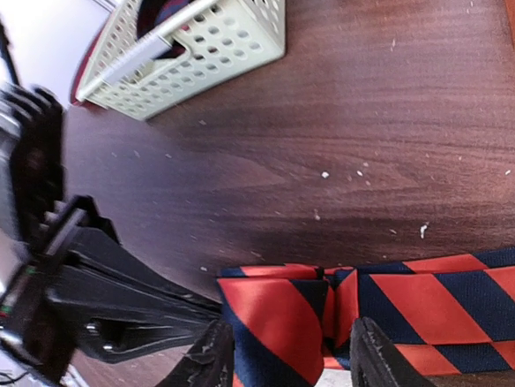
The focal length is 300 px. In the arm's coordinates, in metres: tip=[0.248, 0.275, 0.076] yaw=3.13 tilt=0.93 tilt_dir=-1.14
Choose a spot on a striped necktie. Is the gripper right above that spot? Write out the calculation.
Striped necktie: pixel (479, 312)
Where the gripper would land: (302, 331)
Offset right in the image ≈ 0.066 m
Offset up in the image ≈ -0.003 m
Image right, in the arm's axes = (cos(yaw), sin(yaw)) = (cos(3.13), sin(3.13)) = (-1.000, 0.012)
Image up, in the arm's axes = (-sin(yaw), cos(yaw)) = (-0.012, -1.000)
Move = offset right * image right + offset up * image up = 0.066 * (-1.000, 0.012) + (-0.003) * (-0.012, -1.000) = (-0.066, 0.004) m
Target = tip + move = (0.248, 0.275) + (-0.066, 0.004) = (0.182, 0.279) m
Length of the move = sqrt((-0.066)^2 + 0.004^2) = 0.066 m
Lined up (within 0.02 m)? 0.066 >= 0.02, so no
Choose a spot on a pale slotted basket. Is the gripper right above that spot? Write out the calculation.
Pale slotted basket: pixel (235, 33)
Where the gripper would land: (302, 331)
Offset right in the image ≈ -0.049 m
Offset up in the image ≈ 0.184 m
Image right, in the arm's axes = (cos(yaw), sin(yaw)) = (cos(3.13), sin(3.13)) = (-1.000, 0.012)
Image up, in the arm's axes = (-sin(yaw), cos(yaw)) = (-0.012, -1.000)
Move = offset right * image right + offset up * image up = -0.049 * (-1.000, 0.012) + 0.184 * (-0.012, -1.000) = (0.047, -0.185) m
Target = tip + move = (0.248, 0.275) + (0.047, -0.185) = (0.295, 0.090) m
Length of the move = sqrt(0.047^2 + (-0.185)^2) = 0.191 m
Lined up (within 0.02 m)? 0.191 >= 0.02, so no
